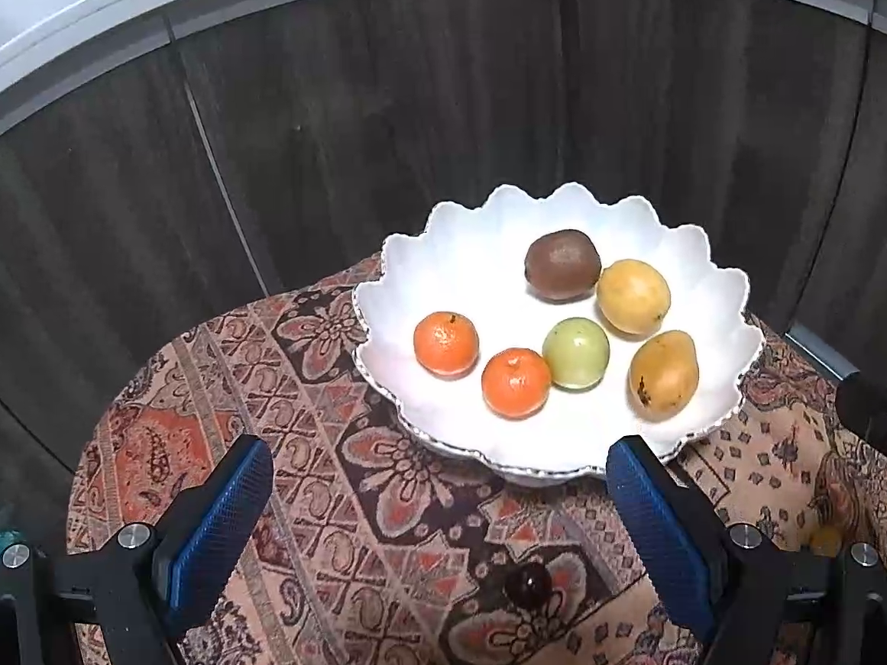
If a hand at the photo's centre retreats from the green fruit near column 578, row 347, does it go left or right?
1: left
2: right
1

Was the camera aimed too far right to have the green fruit near column 578, row 347 centred?
1: no
2: yes
1

